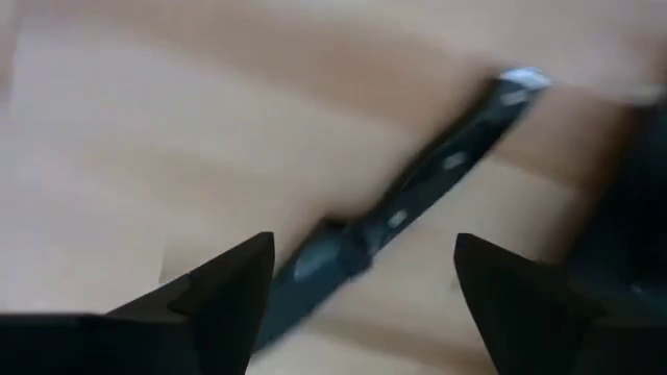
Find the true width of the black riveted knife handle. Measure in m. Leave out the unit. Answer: 0.021
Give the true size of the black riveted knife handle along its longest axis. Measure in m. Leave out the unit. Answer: 0.109
